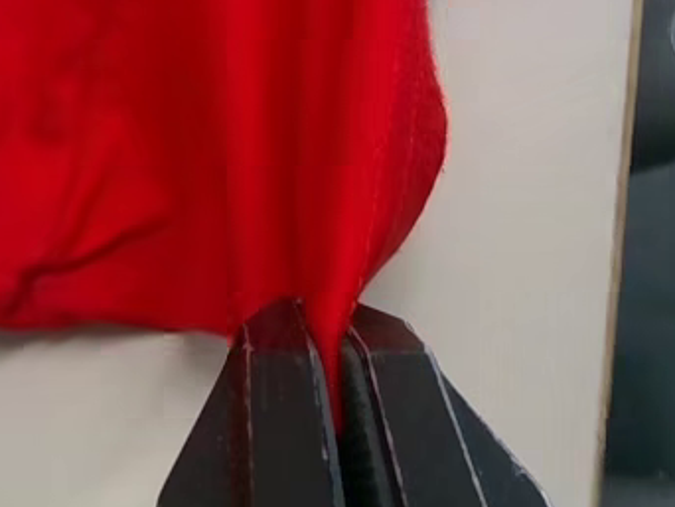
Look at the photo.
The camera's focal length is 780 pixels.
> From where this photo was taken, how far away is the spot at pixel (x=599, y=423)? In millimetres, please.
144 millimetres from the camera.
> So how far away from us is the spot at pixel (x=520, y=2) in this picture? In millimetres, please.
172 millimetres or so.
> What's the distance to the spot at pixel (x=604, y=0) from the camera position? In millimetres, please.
The spot at pixel (x=604, y=0) sits about 179 millimetres away.
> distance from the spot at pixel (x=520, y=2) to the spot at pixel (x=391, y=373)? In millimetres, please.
Approximately 123 millimetres.
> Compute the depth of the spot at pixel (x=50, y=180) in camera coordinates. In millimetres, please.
Looks like 123 millimetres.
